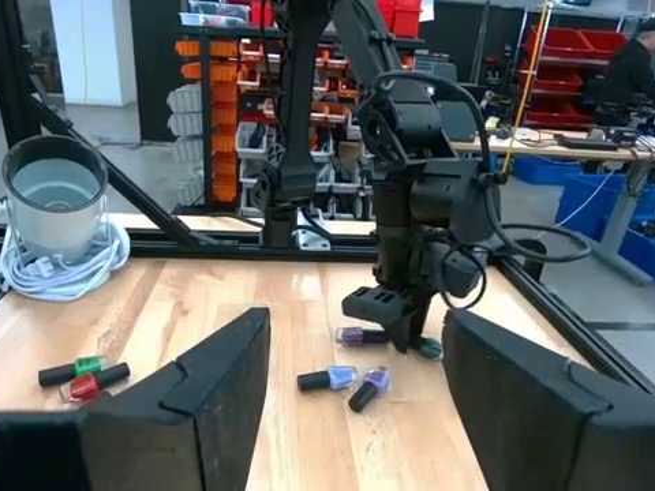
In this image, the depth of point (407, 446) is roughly 391 millimeters.
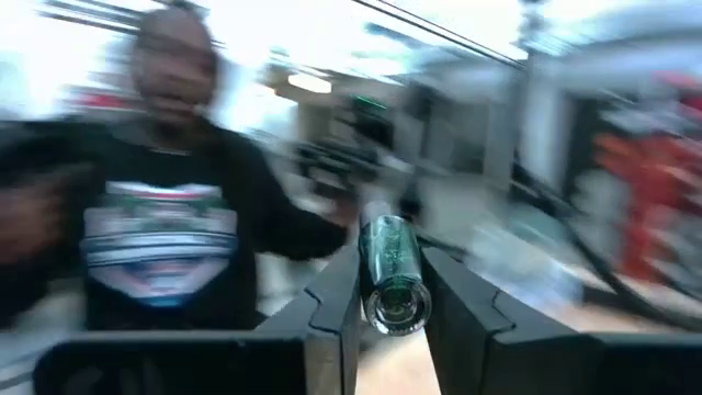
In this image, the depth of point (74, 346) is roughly 36 millimeters.
